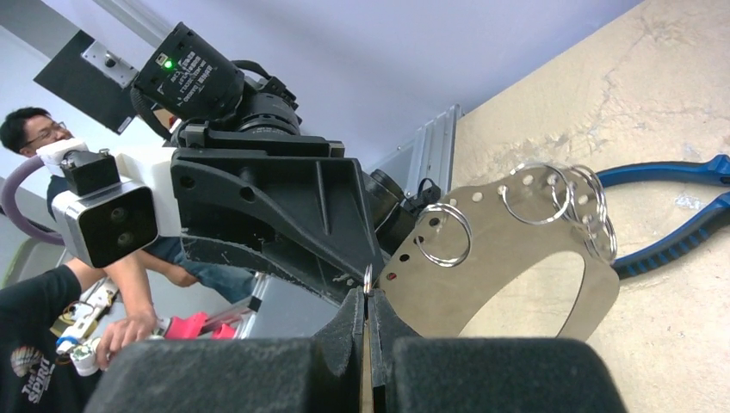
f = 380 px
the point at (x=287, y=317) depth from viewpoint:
28 inches
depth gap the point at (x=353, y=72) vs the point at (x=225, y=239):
18 inches
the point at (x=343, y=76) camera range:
27 inches
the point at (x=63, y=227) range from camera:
8 inches
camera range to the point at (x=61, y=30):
90 inches
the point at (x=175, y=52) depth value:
9 inches
